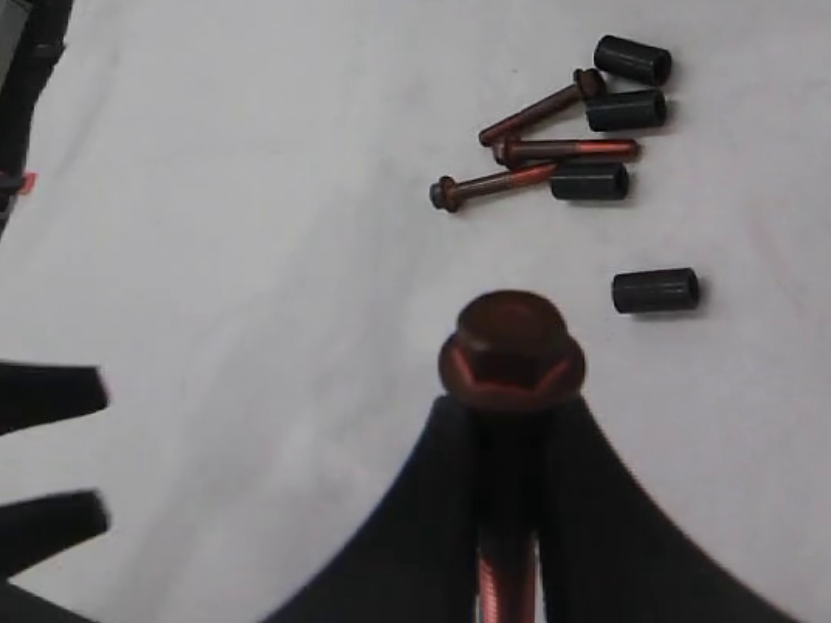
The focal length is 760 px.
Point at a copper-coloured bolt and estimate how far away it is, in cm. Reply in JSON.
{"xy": [512, 154], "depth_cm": 38.4}
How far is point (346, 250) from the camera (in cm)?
44.3
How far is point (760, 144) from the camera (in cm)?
33.1
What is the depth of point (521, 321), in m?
0.097
